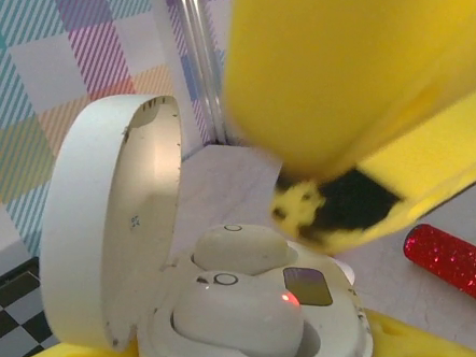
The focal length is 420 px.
Operator: If I put my fingers on the left side of the seated earbud located at 235,311, from the camera's view, are they between the seated earbud located at 235,311 and the lid?
Robot: Yes.
Operator: Which way, right or left in the image, would the seated earbud located at 235,311 be shoved if the lid were pushed straight into it?
Robot: Right.
Operator: If this photo were flipped upside down, would the seated earbud located at 235,311 appear below the lid?
Robot: No.
